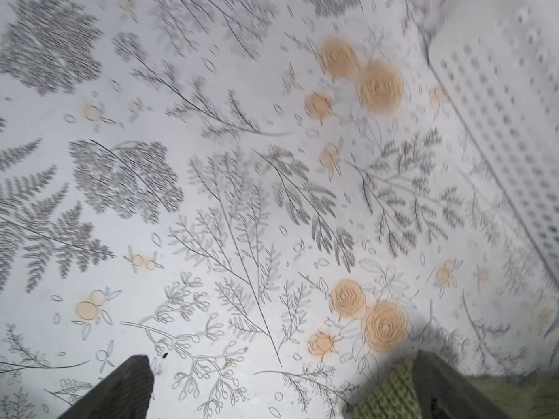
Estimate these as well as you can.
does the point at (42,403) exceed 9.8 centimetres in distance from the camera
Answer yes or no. yes
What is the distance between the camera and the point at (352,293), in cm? The depth is 21.9 centimetres.
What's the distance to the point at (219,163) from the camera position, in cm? Close to 19.7 centimetres.
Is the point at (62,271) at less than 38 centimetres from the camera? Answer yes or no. yes
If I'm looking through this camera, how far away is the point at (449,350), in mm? Somewhere near 237 millimetres.
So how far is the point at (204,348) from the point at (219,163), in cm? Estimated: 12.6 centimetres.
